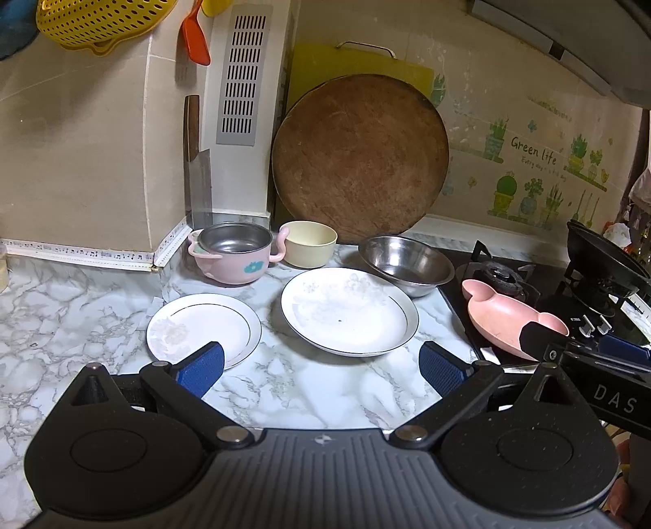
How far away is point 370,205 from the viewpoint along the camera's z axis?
2.121ft

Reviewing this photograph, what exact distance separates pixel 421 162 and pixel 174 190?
494 millimetres

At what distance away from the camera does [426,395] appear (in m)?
0.35

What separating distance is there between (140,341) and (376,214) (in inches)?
20.76

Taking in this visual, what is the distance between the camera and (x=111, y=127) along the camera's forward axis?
30.3 centimetres

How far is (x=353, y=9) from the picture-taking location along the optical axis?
20.48 inches

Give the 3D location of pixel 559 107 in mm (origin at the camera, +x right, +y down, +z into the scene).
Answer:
(732, -502, 617)

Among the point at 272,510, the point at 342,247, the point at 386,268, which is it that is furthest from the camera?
the point at 342,247

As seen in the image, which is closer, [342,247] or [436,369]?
[436,369]

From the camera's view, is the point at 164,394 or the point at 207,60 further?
the point at 207,60

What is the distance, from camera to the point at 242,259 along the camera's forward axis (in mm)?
455

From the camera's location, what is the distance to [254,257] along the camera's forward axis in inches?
18.25

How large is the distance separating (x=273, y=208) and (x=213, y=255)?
0.27m

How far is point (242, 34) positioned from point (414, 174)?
46.5 centimetres

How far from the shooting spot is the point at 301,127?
1.747 feet

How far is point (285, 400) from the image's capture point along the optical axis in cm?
32.0

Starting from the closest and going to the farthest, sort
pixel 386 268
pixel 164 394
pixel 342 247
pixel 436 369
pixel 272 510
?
1. pixel 272 510
2. pixel 164 394
3. pixel 436 369
4. pixel 386 268
5. pixel 342 247

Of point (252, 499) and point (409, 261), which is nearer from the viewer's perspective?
point (252, 499)

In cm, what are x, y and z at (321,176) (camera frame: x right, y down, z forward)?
(-0.1, -19.0, 59.6)

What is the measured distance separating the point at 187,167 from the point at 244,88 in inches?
7.53

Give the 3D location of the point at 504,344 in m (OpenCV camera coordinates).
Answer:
(0.279, 0.113, 0.396)

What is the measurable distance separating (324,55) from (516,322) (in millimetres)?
679

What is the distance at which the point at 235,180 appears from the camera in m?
0.60
